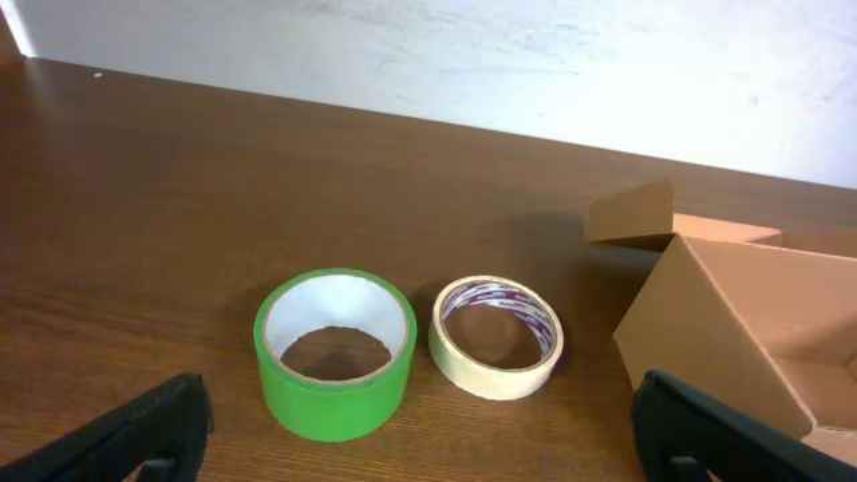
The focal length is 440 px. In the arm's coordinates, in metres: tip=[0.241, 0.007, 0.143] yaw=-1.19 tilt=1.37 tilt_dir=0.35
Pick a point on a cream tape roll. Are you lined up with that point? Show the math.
Cream tape roll: pixel (496, 339)
Going straight down, the gripper lands: below the picture
Gap right in the picture: about 0.072 m
Gap up in the picture: about 0.151 m
Picture right, in the arm's axes = (cos(yaw), sin(yaw)) = (cos(-1.19), sin(-1.19)) = (0.372, -0.928)
Picture up, in the arm's axes = (-sin(yaw), cos(yaw)) = (0.928, 0.372)
Move = gap right * picture right + gap up * picture up = 0.072 * (0.372, -0.928) + 0.151 * (0.928, 0.372) = (0.167, -0.011) m
New position = tip + move = (0.241, 0.007) + (0.167, -0.011) = (0.408, -0.004) m
Distance to move = sqrt(0.167^2 + (-0.011)^2) = 0.167 m
Lined up (within 0.02 m)? 0.167 >= 0.02, so no
